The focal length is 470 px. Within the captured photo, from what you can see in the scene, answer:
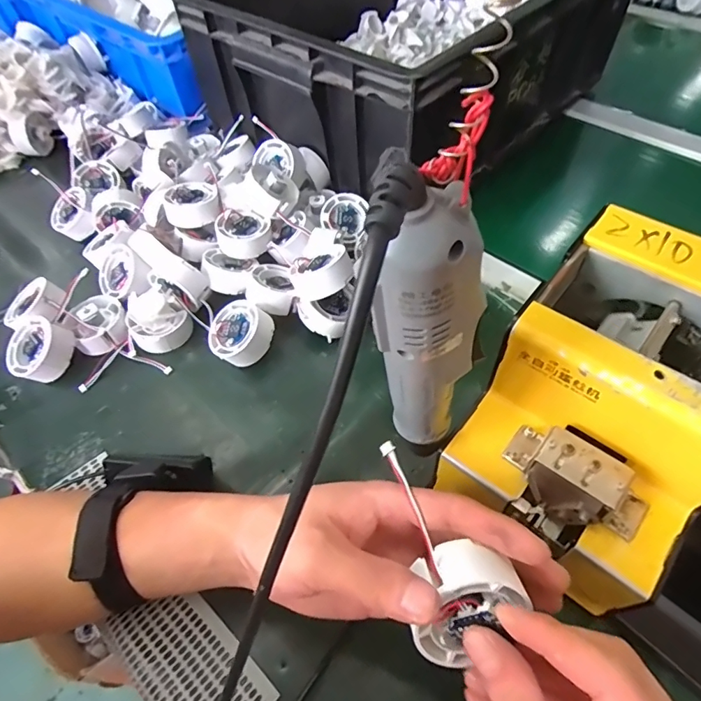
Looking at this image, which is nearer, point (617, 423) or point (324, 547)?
point (324, 547)

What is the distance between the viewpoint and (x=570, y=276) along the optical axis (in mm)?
286

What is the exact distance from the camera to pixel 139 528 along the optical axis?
0.879 ft

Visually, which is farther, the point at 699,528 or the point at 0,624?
the point at 699,528

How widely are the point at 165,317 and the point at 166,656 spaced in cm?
26.1

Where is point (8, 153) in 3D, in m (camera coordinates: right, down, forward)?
(-0.469, -0.271, 0.641)

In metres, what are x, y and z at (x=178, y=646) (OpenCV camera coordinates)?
(-0.110, 0.189, 0.298)

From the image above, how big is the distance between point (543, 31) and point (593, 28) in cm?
14.6

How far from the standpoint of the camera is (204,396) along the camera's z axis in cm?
40.2

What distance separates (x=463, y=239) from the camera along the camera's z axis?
0.14 meters

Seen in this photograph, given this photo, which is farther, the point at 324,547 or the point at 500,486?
the point at 500,486

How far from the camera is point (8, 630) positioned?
0.923 feet

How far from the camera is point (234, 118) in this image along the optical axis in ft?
1.80

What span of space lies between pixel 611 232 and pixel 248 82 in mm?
426

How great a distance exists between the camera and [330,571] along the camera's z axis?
20.8cm

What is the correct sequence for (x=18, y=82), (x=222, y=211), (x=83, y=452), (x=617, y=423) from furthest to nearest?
(x=18, y=82)
(x=222, y=211)
(x=83, y=452)
(x=617, y=423)

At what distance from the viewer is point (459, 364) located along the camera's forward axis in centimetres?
20.5

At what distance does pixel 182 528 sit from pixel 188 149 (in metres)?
0.51

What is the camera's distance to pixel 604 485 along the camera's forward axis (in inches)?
9.36

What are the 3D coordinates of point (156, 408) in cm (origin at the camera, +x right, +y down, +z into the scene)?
(-16.7, 5.0, 40.1)

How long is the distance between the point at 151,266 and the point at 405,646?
36.9 cm

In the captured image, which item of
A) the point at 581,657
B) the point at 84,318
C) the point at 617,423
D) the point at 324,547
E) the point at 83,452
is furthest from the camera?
the point at 84,318

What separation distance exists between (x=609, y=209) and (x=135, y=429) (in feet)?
1.27
